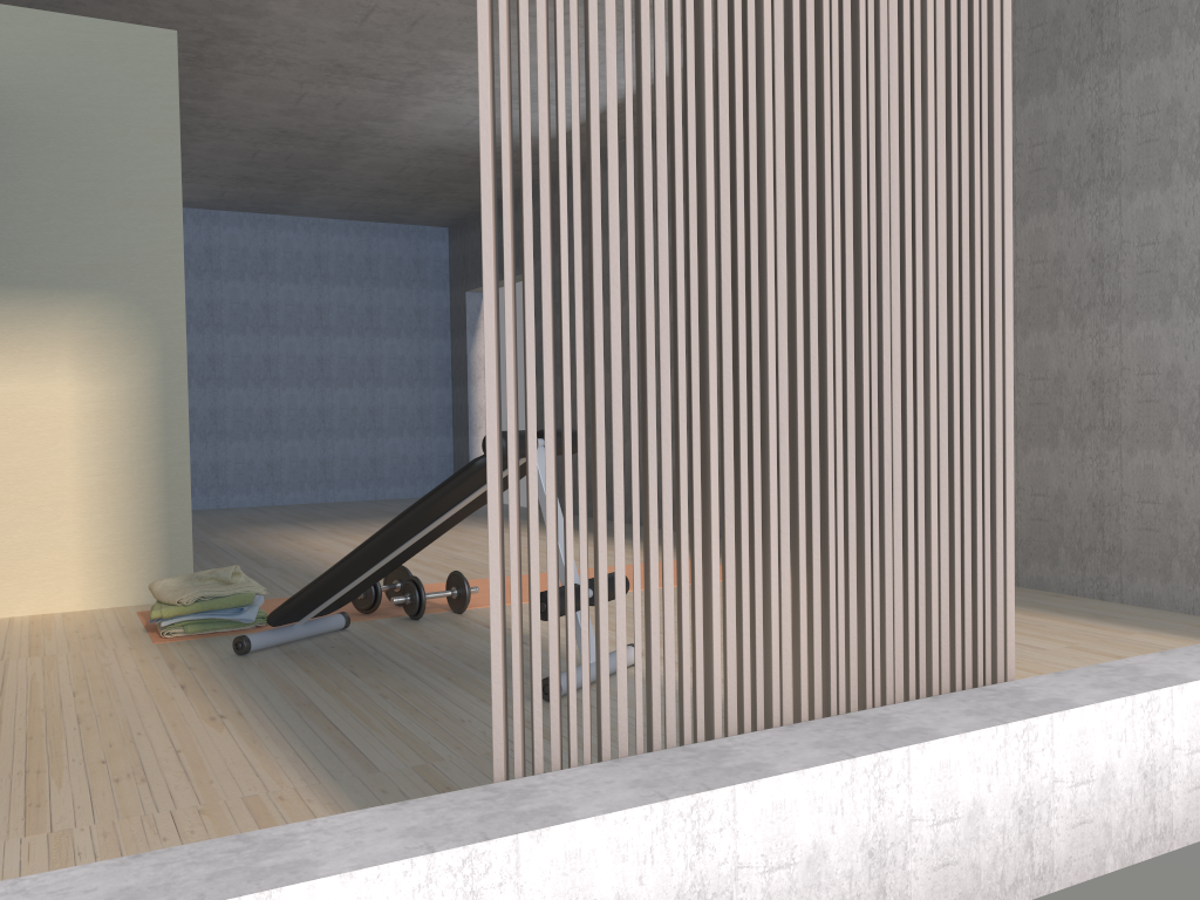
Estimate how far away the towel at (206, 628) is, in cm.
403.6
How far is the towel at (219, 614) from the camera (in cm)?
401.3
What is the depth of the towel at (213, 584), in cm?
401.6
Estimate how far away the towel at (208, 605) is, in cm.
399.2
